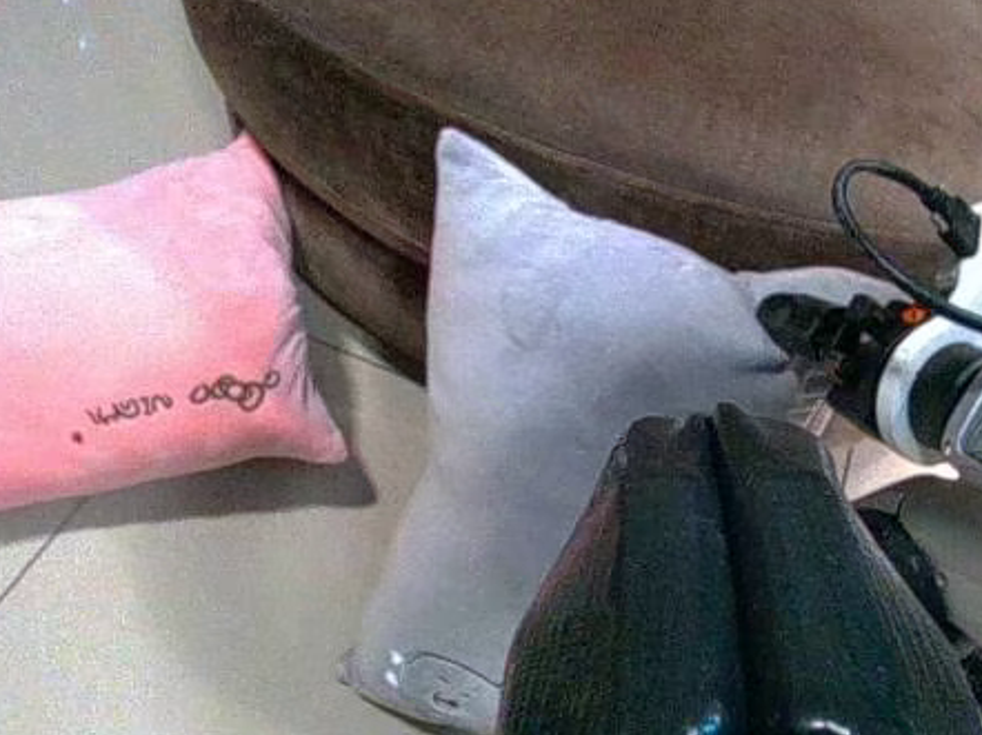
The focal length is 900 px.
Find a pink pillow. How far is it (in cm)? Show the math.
Pixel: (105, 338)
Opposite edges: (72, 195), (122, 486)
Size in the image = sqrt((122 - 72)^2 + (486 - 195)^2) = 295 px
True size ≈ 21.0 cm
Distance from the camera = focal length * true size / size in the image = 900 * 21.0 / 295 = 64.1 cm
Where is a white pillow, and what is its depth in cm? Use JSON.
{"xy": [578, 327], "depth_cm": 43.8}
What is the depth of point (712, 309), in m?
0.433
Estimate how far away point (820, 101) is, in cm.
48.4
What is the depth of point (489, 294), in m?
0.454
